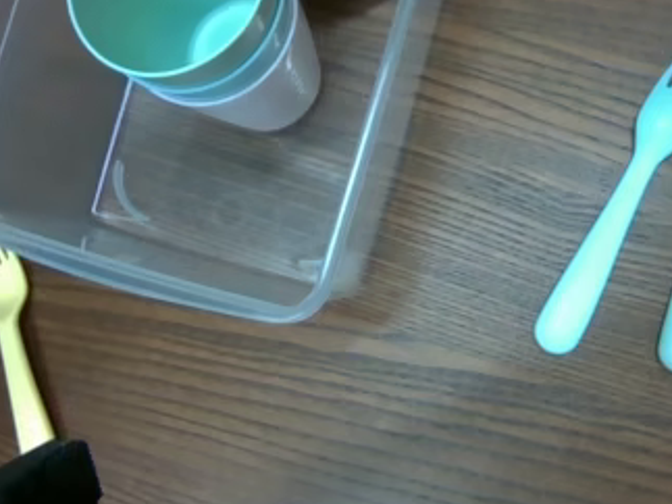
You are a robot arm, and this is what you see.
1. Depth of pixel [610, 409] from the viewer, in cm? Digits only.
30.6
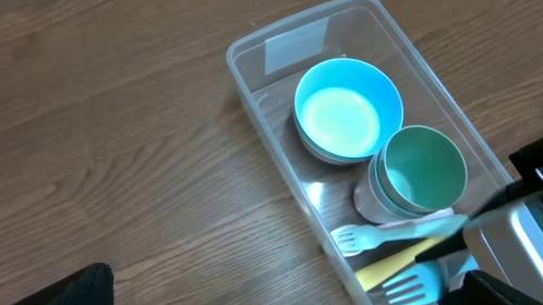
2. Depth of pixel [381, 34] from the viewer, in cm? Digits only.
39.7
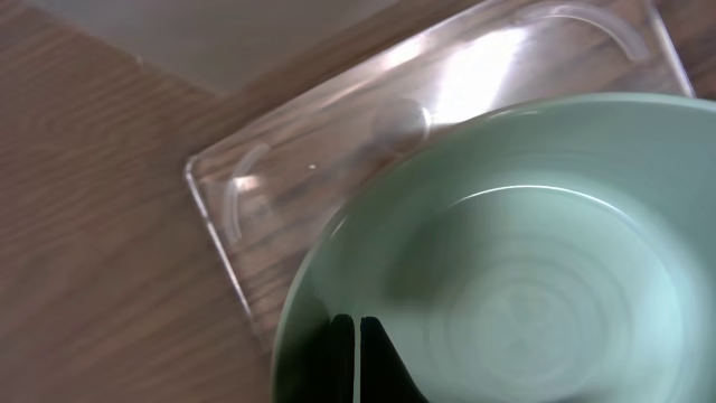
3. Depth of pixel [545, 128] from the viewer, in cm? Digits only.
10.8
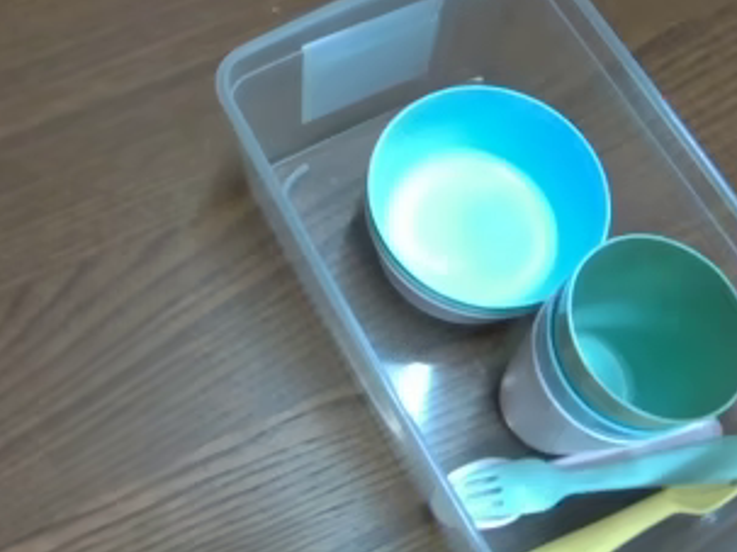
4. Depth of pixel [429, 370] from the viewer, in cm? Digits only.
41.9
